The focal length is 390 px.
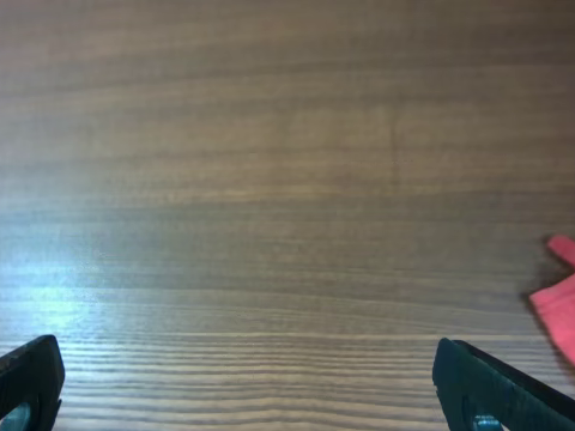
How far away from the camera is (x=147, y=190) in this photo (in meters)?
0.365

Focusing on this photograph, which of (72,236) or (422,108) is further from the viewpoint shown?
(422,108)

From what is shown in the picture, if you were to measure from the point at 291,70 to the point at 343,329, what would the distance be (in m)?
0.272

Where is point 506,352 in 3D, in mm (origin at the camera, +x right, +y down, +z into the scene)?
(158, 100, 294)

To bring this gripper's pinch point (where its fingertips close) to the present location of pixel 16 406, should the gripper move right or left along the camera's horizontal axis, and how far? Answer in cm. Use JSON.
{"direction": "left", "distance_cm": 4.6}

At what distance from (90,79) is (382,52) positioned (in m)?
0.330

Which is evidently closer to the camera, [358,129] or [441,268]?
[441,268]

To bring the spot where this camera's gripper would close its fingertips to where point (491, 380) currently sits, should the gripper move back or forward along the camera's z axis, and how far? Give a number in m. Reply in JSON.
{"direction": "back", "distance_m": 0.017}

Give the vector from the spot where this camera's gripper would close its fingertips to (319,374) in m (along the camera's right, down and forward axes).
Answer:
(0.031, 0.084, 0.198)

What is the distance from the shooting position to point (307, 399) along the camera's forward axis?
286mm

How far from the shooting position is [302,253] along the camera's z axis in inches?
13.08

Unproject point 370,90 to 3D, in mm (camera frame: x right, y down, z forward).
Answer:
(83, -126, 399)

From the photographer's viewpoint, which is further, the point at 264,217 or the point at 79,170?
the point at 79,170

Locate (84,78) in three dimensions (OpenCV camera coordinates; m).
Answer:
(-0.237, -0.160, 0.433)

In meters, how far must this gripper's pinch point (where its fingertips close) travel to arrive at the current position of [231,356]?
0.222

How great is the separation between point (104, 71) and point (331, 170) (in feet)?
0.959

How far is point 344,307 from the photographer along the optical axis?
312 millimetres

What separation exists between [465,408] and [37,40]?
585 millimetres

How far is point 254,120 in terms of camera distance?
39.3cm

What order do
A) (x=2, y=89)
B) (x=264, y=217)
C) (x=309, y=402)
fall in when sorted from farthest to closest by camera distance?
(x=2, y=89) → (x=264, y=217) → (x=309, y=402)

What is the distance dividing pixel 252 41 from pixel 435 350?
0.362m

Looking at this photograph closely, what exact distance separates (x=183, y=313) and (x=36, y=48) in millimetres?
399

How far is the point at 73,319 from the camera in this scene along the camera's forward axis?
318mm

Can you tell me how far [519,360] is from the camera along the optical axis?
291mm

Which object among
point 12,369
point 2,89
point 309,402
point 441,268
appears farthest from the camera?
point 2,89

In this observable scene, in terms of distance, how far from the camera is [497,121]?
37.5 cm

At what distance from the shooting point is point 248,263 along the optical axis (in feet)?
1.085
